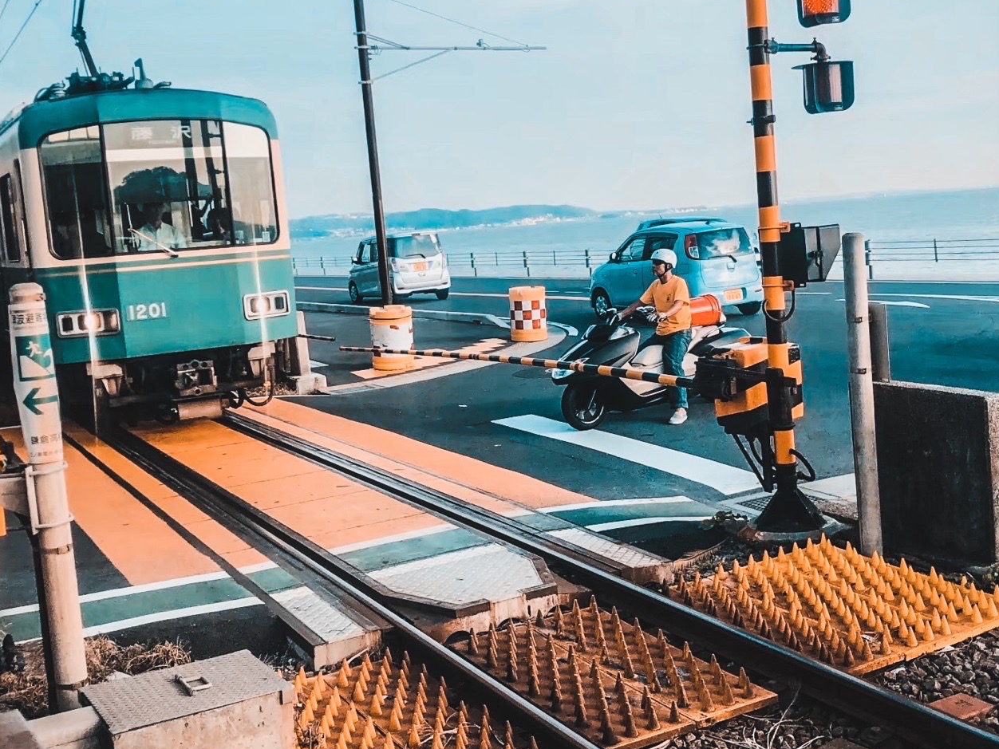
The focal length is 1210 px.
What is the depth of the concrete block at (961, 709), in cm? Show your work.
Opposite edges: (934, 701), (983, 720)
Actual size: about 20.8 cm
Size in the image = sqrt((983 - 934)^2 + (720 - 701)^2) = 53 px
Depth = focal length * actual size / size in the image = 1210 * 20.8 / 53 = 474.9 cm
